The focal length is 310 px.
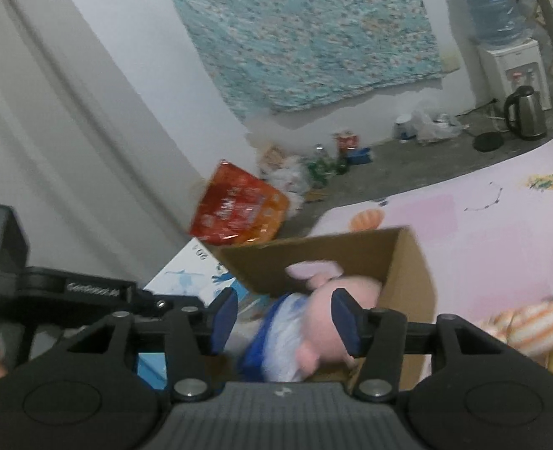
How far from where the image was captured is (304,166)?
5.911 feet

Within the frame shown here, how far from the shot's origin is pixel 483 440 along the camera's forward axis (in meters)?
0.035

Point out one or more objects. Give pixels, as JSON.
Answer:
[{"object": "pig", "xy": [324, 319]}, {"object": "box", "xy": [409, 268]}, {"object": "blue-and-white carton", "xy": [189, 272]}]

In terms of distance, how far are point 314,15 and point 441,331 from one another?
160.9 centimetres

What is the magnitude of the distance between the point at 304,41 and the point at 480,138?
976mm

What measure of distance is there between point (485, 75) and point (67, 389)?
1.815 meters

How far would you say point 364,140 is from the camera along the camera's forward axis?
1.661 m

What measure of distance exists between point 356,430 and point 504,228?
0.388m

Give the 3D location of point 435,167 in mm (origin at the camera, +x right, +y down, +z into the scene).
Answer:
(707, -259, 1246)

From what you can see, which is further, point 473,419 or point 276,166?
point 276,166

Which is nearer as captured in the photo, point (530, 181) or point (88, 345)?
point (88, 345)

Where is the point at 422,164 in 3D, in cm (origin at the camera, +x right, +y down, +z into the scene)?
(67.0, -28.0, 130.5)

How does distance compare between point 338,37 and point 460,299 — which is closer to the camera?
point 460,299

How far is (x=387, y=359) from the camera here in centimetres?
6.7

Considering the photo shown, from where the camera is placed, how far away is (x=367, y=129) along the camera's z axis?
1620mm

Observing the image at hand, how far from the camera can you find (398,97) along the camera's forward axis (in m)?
1.492

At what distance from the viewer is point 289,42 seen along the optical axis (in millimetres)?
1377

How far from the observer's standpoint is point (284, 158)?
1783mm
